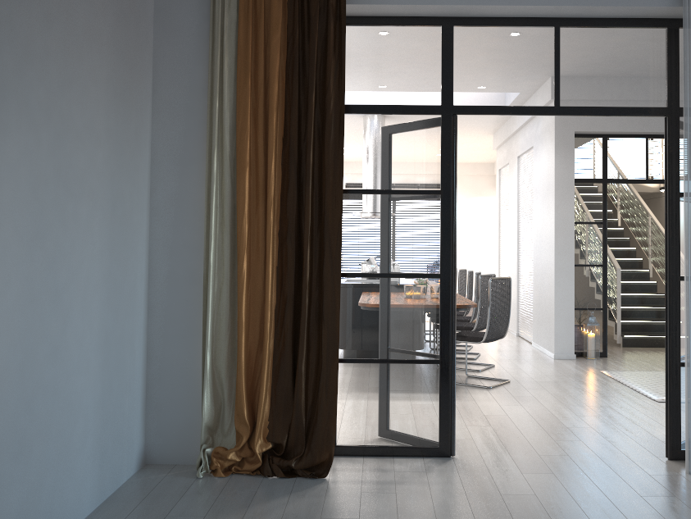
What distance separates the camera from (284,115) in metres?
4.20

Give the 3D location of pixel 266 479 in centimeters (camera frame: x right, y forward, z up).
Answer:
(-43, 403, -119)

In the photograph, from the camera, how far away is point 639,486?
390 centimetres

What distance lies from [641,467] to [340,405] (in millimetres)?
1802

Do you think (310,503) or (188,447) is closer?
(310,503)

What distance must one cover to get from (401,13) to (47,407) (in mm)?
2938

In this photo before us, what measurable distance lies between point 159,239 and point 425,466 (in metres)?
2.04

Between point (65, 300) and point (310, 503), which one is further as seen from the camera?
point (310, 503)

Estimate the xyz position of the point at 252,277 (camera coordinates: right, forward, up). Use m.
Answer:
(-0.53, 4.20, -0.10)

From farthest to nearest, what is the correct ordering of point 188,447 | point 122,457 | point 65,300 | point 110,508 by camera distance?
1. point 188,447
2. point 122,457
3. point 110,508
4. point 65,300

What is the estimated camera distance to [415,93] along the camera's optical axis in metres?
4.44

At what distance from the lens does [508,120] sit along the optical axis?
1128cm

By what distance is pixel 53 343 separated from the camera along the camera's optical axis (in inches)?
121

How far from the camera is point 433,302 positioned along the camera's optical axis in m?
4.45

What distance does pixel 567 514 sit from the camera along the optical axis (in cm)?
349

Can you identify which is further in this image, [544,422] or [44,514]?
[544,422]

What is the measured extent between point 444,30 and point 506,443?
8.79 feet

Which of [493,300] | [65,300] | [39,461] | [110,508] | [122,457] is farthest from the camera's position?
[493,300]

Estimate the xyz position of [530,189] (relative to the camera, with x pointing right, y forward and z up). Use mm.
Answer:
(2582, 10010, 971)

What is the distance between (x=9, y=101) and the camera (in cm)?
266

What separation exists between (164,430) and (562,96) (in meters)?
3.11

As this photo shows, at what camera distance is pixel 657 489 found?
3.86m

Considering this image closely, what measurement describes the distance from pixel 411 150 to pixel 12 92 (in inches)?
94.5
